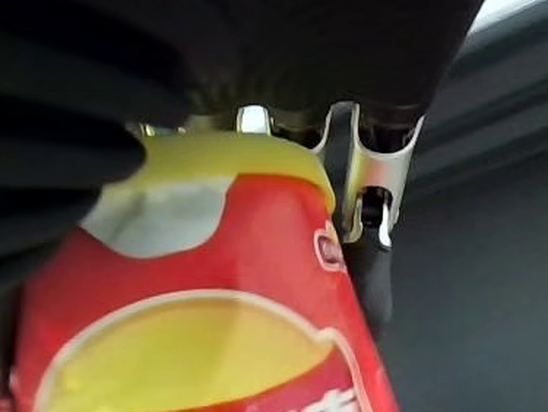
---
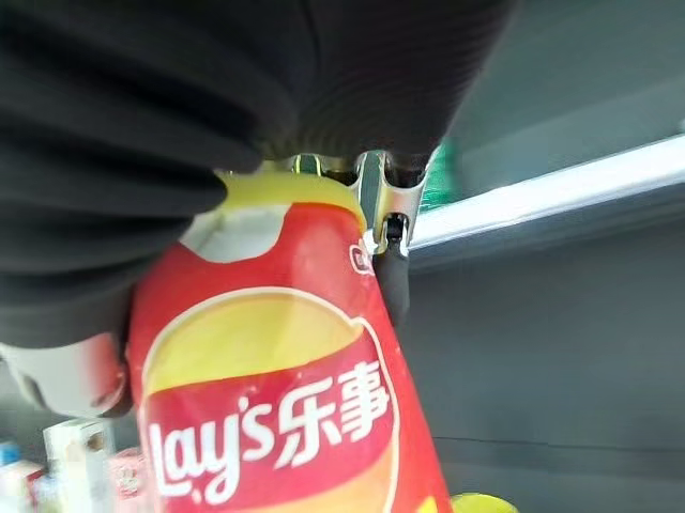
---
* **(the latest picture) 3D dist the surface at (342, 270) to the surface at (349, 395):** 29 mm
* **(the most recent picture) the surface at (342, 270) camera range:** 84 mm
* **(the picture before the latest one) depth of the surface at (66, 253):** 73 mm
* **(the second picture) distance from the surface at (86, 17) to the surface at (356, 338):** 68 mm
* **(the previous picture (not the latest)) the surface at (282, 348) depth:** 71 mm
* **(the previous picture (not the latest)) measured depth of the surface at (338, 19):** 68 mm
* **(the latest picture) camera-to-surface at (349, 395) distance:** 73 mm
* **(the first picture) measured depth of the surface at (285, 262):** 78 mm
